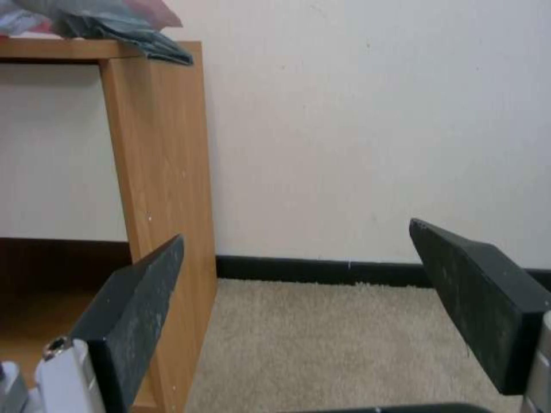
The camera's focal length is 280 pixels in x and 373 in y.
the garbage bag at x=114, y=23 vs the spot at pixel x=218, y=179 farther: The spot at pixel x=218, y=179.
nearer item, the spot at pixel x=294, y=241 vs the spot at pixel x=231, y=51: The spot at pixel x=231, y=51.
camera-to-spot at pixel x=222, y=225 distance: 0.739 meters.
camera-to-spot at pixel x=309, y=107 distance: 0.640 meters.
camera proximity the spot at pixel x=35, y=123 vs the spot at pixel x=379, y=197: The spot at pixel x=35, y=123.
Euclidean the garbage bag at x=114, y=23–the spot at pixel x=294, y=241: 0.561 meters.
